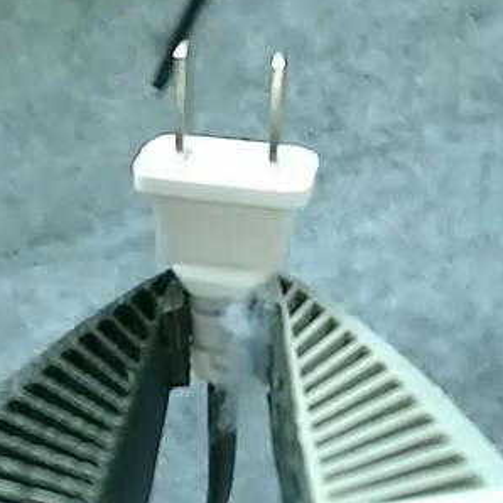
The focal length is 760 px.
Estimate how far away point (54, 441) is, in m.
0.090
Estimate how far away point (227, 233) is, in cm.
11.5
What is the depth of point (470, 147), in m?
0.191
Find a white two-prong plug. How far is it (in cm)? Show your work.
Location: (230, 196)
Opposite edges: (134, 176), (291, 234)
Size in pixels = √((291 − 134)² + (234 − 176)²) = 167 px
Actual size ≈ 2.5 cm
Depth = focal length × actual size ÷ size in pixels = 760 × 2.5 ÷ 167 = 11.4 cm
